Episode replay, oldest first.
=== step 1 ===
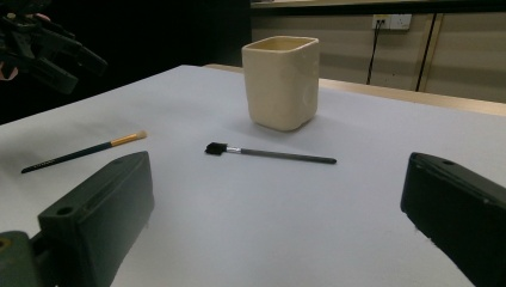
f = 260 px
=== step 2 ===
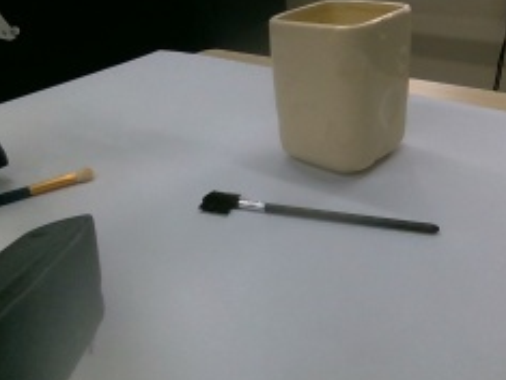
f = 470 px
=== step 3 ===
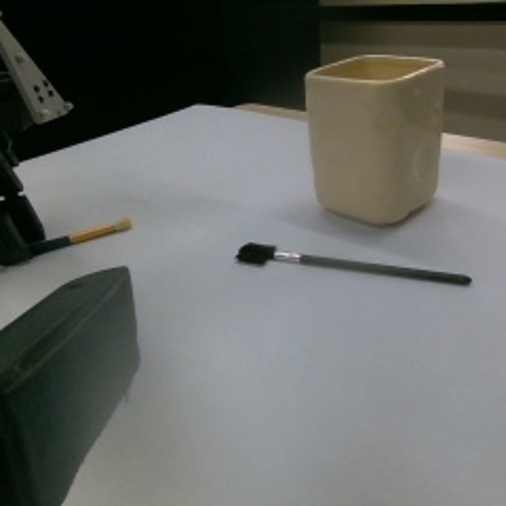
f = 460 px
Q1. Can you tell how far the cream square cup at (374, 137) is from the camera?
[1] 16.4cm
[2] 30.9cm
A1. 2

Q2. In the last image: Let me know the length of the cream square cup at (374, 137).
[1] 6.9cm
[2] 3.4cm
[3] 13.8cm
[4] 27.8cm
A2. 3

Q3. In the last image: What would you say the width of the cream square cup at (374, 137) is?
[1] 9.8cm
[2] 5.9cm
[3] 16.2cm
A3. 1

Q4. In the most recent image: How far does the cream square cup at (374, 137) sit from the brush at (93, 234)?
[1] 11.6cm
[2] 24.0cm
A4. 2

